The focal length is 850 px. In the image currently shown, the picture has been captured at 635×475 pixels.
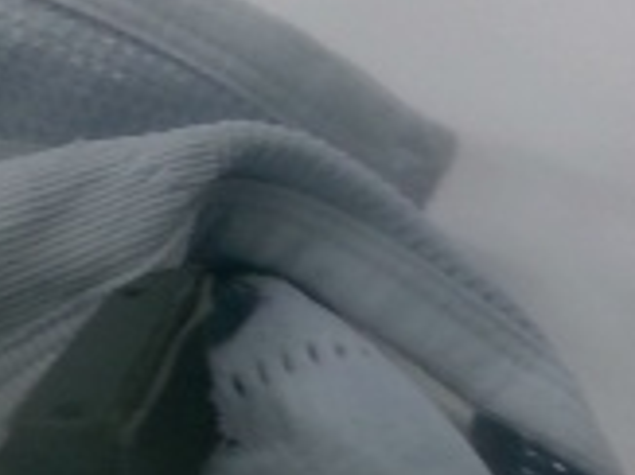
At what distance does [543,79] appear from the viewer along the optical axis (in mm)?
217

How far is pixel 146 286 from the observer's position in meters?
0.101

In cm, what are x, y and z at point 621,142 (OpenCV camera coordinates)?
(7.2, -2.3, 19.8)

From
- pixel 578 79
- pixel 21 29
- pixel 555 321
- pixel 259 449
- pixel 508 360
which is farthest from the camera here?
pixel 578 79

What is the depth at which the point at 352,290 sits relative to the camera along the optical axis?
12.3 centimetres

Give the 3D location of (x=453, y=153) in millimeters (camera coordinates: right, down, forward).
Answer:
(34, -20, 207)

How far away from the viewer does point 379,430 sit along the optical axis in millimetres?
98

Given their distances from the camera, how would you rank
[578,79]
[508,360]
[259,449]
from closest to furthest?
[259,449]
[508,360]
[578,79]

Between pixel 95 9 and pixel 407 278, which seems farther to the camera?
pixel 95 9

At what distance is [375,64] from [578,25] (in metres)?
0.056

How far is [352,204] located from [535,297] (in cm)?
6.9

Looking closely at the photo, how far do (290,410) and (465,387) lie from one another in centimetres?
3.2

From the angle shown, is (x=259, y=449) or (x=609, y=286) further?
(x=609, y=286)

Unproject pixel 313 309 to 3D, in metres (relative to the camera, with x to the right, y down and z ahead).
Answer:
(0.000, 0.010, 0.119)

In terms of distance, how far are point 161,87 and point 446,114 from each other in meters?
0.089

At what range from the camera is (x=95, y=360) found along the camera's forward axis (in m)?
0.084

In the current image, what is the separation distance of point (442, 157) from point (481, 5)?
0.060 m

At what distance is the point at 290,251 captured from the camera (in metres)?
0.123

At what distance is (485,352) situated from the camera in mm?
120

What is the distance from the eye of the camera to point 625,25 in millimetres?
224

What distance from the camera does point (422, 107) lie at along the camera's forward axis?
220 mm

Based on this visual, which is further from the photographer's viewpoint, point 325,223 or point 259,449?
point 325,223

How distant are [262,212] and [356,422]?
3.6 centimetres
